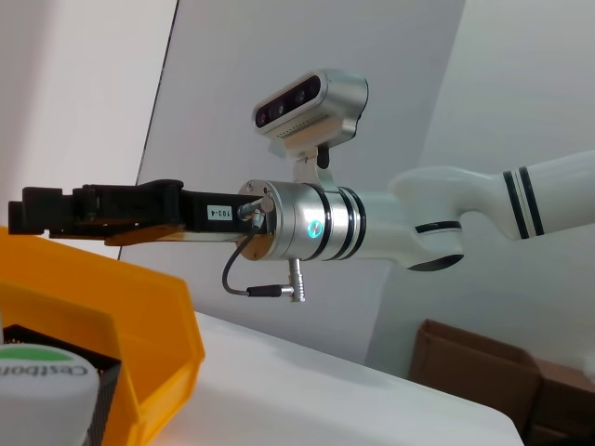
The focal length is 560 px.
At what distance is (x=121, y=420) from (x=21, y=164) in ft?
1.120

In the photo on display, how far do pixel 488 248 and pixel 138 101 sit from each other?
2.207m

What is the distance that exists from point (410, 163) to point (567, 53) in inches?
75.49

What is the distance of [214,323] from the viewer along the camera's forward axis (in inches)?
31.47

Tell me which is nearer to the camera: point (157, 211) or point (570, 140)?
point (157, 211)

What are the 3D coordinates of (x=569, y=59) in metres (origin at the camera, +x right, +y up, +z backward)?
(1.142, 0.682, -2.350)

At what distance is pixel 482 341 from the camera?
2.698m

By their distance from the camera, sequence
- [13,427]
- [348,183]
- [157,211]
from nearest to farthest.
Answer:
1. [13,427]
2. [157,211]
3. [348,183]

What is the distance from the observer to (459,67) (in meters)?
2.410

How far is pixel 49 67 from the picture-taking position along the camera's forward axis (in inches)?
23.30

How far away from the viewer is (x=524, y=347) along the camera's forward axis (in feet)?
8.849

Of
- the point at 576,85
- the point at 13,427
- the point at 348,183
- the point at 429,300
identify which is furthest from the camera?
the point at 429,300

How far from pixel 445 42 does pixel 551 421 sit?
210.2 cm

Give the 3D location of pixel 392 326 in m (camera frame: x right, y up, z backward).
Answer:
(0.491, -0.490, -2.749)

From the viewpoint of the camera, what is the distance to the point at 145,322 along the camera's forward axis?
0.502m

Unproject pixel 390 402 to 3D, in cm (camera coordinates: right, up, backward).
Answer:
(11.9, -21.2, -68.0)

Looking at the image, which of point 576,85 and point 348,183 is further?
point 576,85

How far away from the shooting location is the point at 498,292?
2.677 metres

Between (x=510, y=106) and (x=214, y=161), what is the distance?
6.282ft

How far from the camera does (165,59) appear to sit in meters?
0.829

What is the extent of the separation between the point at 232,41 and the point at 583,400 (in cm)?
223.0

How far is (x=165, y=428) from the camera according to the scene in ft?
1.593
